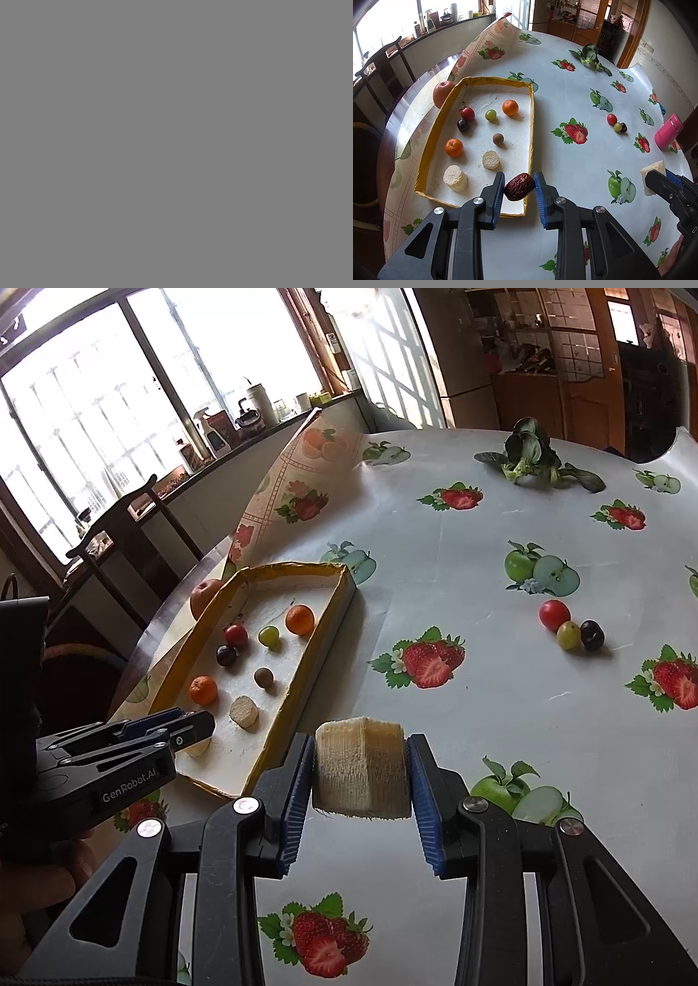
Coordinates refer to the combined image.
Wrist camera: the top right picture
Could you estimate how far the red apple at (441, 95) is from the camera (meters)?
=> I'd estimate 0.262 m.
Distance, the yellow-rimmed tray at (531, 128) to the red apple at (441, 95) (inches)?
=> About 8.8 in apart.
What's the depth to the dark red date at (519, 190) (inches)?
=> It's 4.2 in away.
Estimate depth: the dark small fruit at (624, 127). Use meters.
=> Somewhere near 0.283 m.
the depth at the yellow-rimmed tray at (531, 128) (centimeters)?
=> 23.7 cm, roughly.
